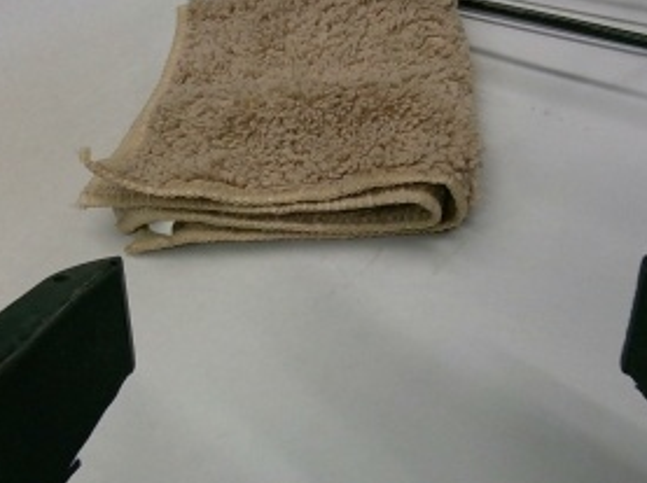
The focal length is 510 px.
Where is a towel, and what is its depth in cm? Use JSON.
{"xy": [311, 110], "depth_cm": 17.0}
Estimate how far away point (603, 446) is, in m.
0.114
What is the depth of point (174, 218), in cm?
16.4
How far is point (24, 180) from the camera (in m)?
0.216
